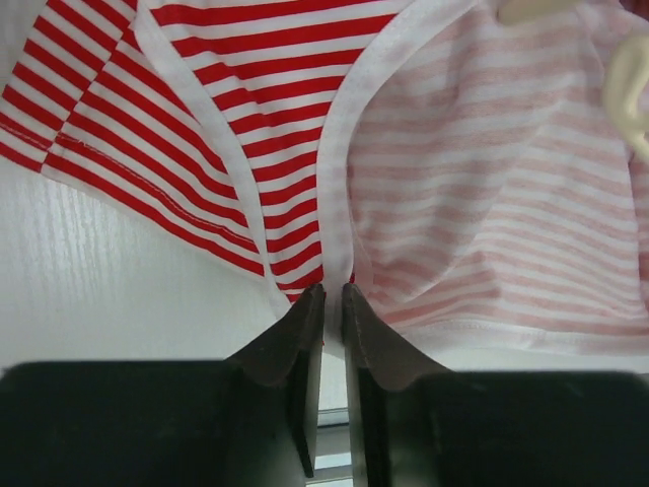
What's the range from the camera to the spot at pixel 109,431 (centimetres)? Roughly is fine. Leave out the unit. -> 3
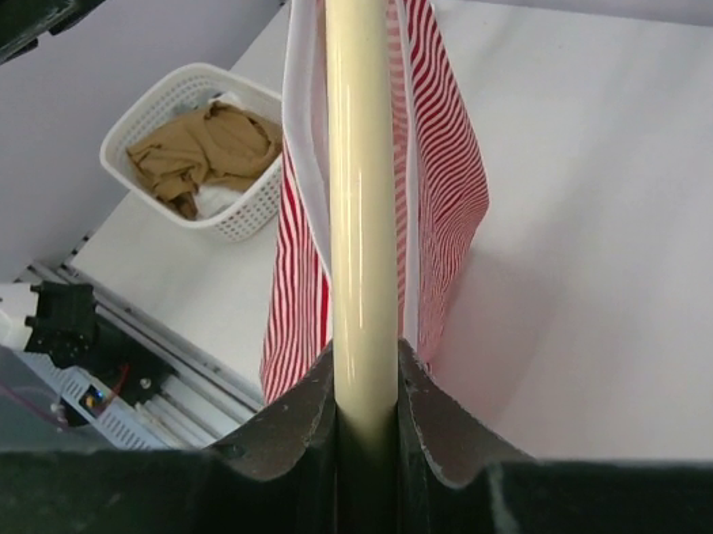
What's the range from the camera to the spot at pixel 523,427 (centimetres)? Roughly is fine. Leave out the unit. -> 53
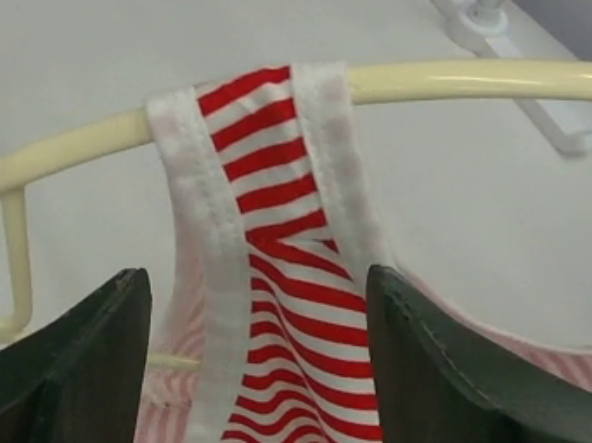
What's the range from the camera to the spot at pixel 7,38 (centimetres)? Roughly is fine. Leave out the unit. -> 59
